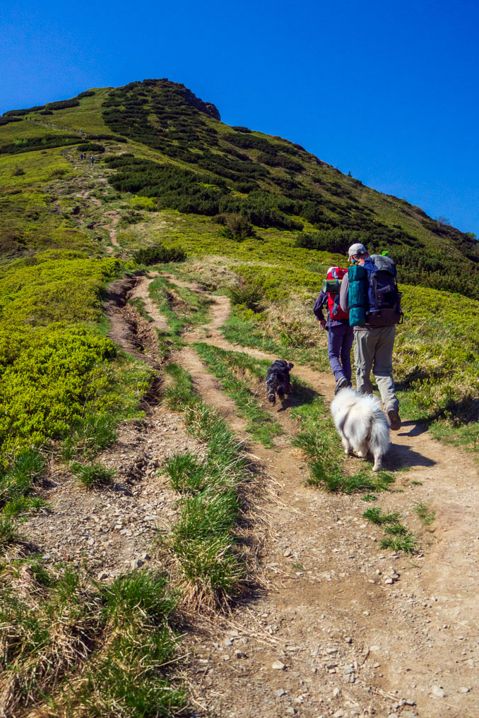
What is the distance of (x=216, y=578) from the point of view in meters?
4.17

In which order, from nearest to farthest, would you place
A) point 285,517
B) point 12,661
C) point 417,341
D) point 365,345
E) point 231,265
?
1. point 12,661
2. point 285,517
3. point 365,345
4. point 417,341
5. point 231,265

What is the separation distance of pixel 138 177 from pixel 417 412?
126 ft

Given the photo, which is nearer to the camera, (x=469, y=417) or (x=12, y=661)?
(x=12, y=661)

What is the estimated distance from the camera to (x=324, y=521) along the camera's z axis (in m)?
5.27

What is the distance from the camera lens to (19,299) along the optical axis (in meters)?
14.7

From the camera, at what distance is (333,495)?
5.73m

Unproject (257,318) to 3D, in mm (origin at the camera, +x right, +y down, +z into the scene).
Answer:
(562, -1257, 13848)

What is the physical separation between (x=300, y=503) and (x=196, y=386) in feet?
12.5

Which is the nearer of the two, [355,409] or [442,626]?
[442,626]

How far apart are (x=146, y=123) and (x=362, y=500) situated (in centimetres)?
7331

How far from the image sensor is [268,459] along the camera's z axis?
21.7ft

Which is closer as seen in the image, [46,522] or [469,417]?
[46,522]

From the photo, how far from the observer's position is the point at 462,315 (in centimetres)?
1493

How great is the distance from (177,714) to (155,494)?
108 inches

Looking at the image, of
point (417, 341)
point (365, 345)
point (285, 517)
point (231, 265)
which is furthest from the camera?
point (231, 265)

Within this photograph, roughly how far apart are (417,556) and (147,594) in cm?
268

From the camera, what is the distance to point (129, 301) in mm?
15700

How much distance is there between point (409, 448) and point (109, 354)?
6394 mm

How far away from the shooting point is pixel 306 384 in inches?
361

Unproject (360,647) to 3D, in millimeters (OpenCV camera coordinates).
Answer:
(982, 2332, 3665)

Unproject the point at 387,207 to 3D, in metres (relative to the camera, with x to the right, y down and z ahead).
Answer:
(21.15, -21.69, 64.11)

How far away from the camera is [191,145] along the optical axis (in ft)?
196
